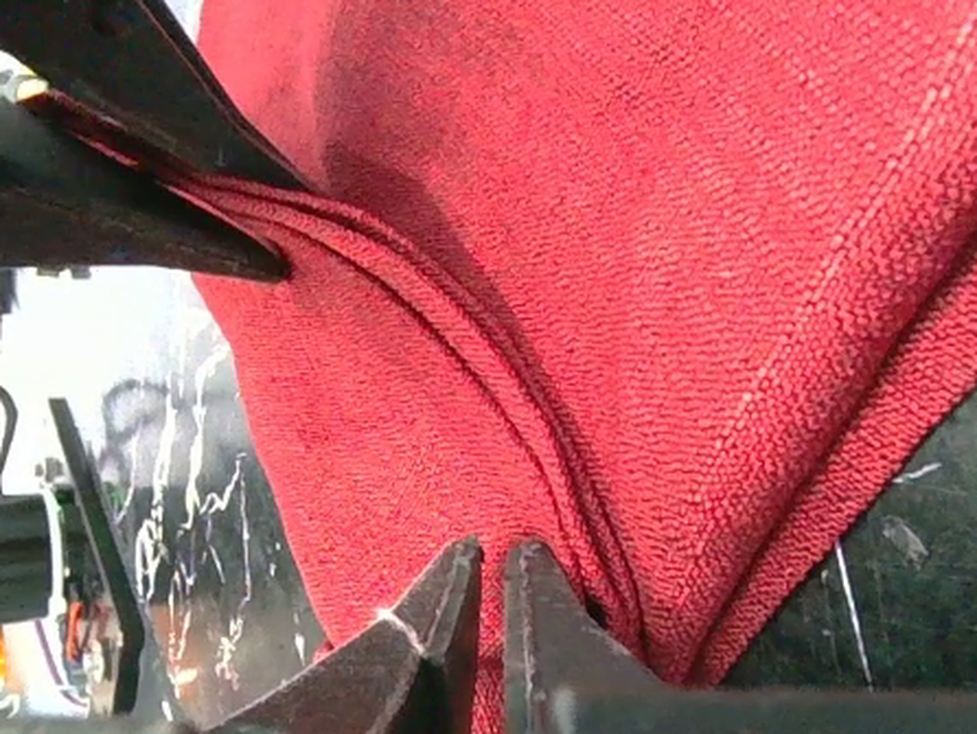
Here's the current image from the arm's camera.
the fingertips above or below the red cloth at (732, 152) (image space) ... below
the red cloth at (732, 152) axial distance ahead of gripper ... 2 cm
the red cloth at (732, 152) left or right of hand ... right
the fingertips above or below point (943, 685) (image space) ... above
